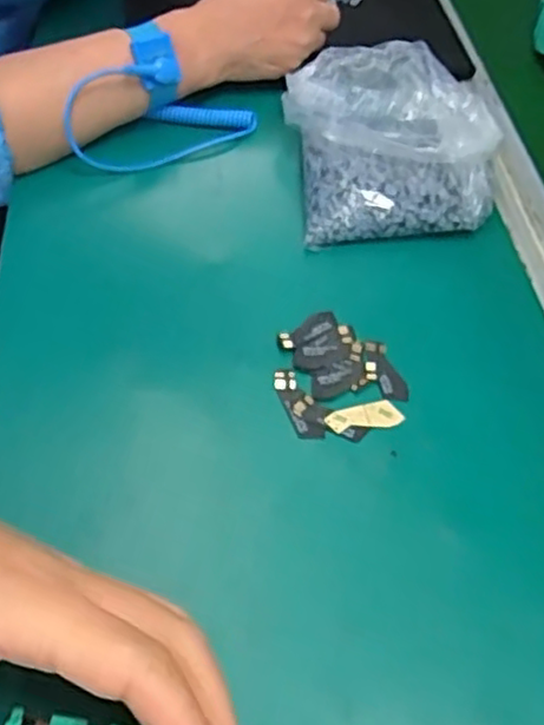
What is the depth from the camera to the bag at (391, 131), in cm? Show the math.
Edge pixels: (289, 125), (499, 126)
True size across the view ≈ 12.9 cm
Size in the image = sqrt((499 - 289)^2 + (126 - 125)^2) = 210 px
Focal length ≈ 740 px
Distance from the camera = focal length * true size / size in the image = 740 * 12.9 / 210 = 45.5 cm
